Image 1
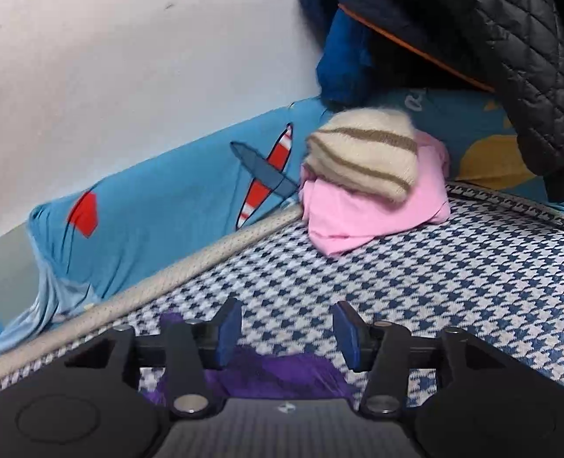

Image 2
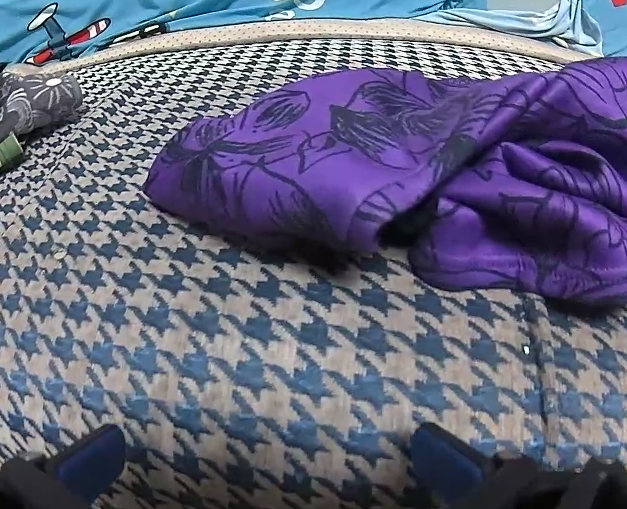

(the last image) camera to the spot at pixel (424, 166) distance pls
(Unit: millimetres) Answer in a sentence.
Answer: The estimated depth of the spot at pixel (424, 166) from the camera is 172 mm.
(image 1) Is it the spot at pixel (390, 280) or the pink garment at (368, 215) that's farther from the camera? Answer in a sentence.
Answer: Depth comparison of the spot at pixel (390, 280) and the pink garment at (368, 215): the farther is the pink garment at (368, 215).
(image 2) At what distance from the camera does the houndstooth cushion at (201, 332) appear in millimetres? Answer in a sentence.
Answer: The depth at the houndstooth cushion at (201, 332) is 188 mm.
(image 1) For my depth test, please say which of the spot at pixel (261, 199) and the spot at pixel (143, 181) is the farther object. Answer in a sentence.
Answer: Looking at the spot at pixel (261, 199) and the spot at pixel (143, 181), the one further back is the spot at pixel (261, 199).
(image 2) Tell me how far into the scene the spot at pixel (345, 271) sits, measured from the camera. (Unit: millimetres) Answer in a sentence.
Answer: The spot at pixel (345, 271) sits 211 mm from the camera.
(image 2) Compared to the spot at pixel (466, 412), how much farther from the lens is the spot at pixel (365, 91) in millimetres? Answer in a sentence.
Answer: The distance from the camera to the spot at pixel (365, 91) exceeds that to the spot at pixel (466, 412) by 66 mm.
